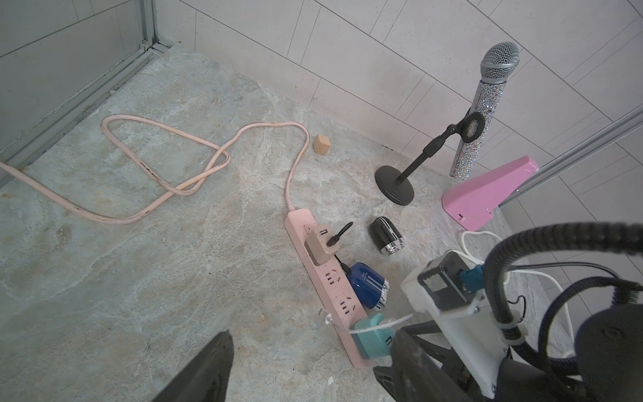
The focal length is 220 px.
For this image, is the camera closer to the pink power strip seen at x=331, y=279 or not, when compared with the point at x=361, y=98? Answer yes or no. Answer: Yes
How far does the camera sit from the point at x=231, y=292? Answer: 274 mm from the camera.
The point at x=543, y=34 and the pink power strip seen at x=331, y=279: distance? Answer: Approximately 707 mm.
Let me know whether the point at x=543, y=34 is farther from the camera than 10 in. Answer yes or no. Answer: Yes
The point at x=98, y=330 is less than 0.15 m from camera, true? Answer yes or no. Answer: No
